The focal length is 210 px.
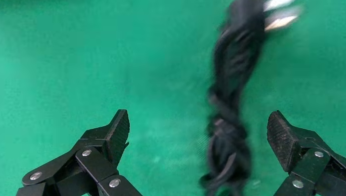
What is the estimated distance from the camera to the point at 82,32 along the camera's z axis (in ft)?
0.674

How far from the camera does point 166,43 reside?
0.626ft

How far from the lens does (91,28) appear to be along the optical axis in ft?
0.665

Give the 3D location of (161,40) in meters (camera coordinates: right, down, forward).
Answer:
(-0.010, -0.050, 0.191)

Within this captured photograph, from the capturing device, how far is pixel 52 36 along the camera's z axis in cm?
21.2

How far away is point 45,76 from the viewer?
22.3cm

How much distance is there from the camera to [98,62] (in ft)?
0.683

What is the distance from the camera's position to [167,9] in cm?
18.5

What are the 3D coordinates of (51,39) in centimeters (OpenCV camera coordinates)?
(-11.5, -5.5, 21.3)

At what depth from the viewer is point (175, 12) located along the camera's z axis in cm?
18.4

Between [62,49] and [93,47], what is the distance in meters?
0.032

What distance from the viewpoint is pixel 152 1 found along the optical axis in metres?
0.186

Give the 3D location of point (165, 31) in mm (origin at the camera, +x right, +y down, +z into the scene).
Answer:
(-7, -58, 189)

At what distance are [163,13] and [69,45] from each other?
0.315 ft
